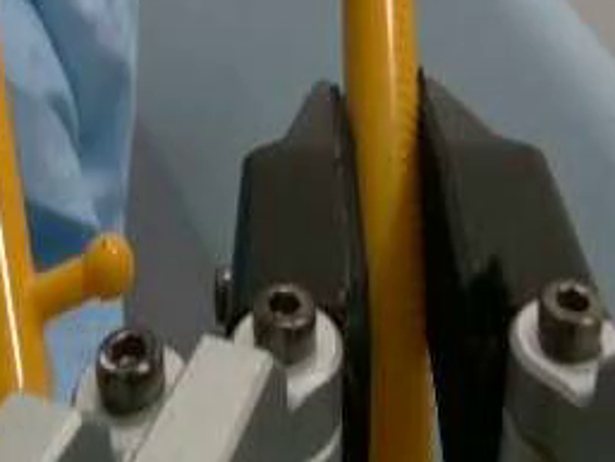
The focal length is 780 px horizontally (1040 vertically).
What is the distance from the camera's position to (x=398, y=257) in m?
0.12

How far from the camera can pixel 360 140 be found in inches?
4.86

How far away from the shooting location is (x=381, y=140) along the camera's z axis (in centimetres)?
12.2

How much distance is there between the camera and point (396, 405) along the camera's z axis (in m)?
0.12

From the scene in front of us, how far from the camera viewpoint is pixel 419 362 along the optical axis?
116 mm

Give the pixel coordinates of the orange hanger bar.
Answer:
(374,44)
